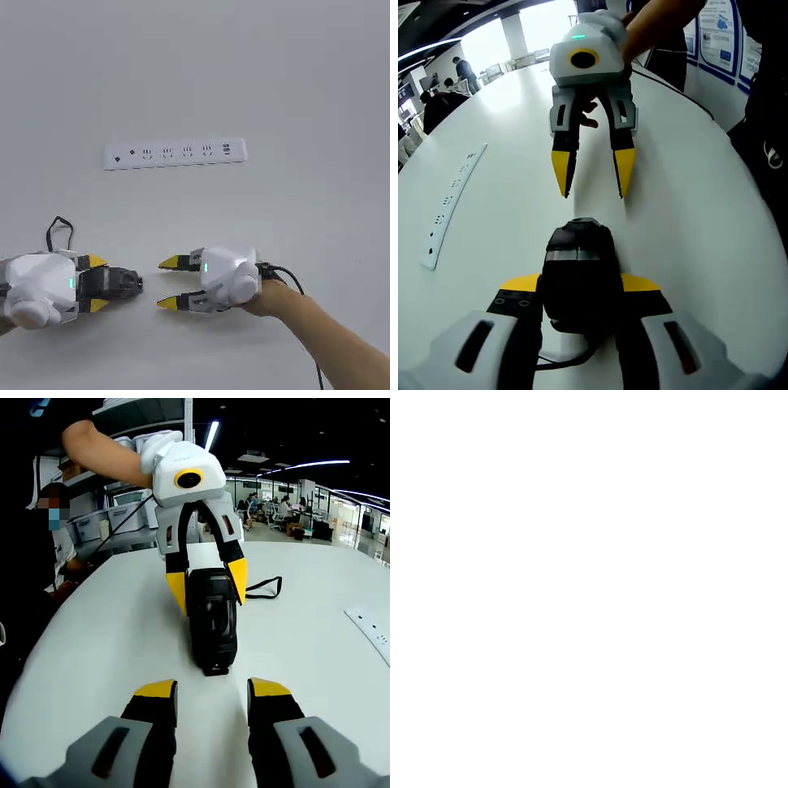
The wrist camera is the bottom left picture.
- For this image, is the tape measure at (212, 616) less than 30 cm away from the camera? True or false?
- True.
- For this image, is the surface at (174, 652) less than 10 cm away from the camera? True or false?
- False.
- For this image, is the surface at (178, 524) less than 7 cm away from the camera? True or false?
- False.
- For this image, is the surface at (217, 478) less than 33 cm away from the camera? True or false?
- True.
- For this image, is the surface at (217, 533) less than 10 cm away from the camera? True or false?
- False.
